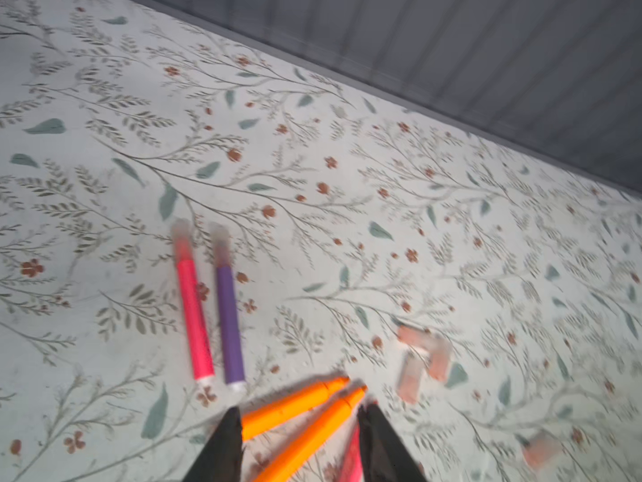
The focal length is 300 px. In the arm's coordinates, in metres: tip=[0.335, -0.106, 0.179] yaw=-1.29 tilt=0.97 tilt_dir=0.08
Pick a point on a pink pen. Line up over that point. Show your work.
Pink pen: at (193, 316)
Where the gripper would land: (240, 419)
Error right in the picture ≈ -0.045 m
Error up in the picture ≈ 0.069 m
Picture right, in the arm's axes = (cos(yaw), sin(yaw)) = (cos(-1.29), sin(-1.29)) = (0.277, -0.961)
Picture up, in the arm's axes = (-sin(yaw), cos(yaw)) = (0.961, 0.277)
Move = error right × picture right + error up × picture up = -0.045 × (0.277, -0.961) + 0.069 × (0.961, 0.277) = (0.054, 0.062) m
Goal = tip + move = (0.335, -0.106) + (0.054, 0.062) = (0.389, -0.044) m
Distance to move = √(0.054² + 0.062²) = 0.082 m
Lined up already (within 0.02 m)? 0.082 ≥ 0.02, so no
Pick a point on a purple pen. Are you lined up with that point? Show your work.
Purple pen: at (228, 325)
Where the gripper would land: (240, 419)
Error right in the picture ≈ -0.016 m
Error up in the picture ≈ 0.065 m
Picture right, in the arm's axes = (cos(yaw), sin(yaw)) = (cos(-1.29), sin(-1.29)) = (0.277, -0.961)
Picture up, in the arm's axes = (-sin(yaw), cos(yaw)) = (0.961, 0.277)
Move = error right × picture right + error up × picture up = -0.016 × (0.277, -0.961) + 0.065 × (0.961, 0.277) = (0.058, 0.033) m
Goal = tip + move = (0.335, -0.106) + (0.058, 0.033) = (0.393, -0.073) m
Distance to move = √(0.058² + 0.033²) = 0.067 m
Lined up (within 0.02 m)? 0.067 ≥ 0.02, so no
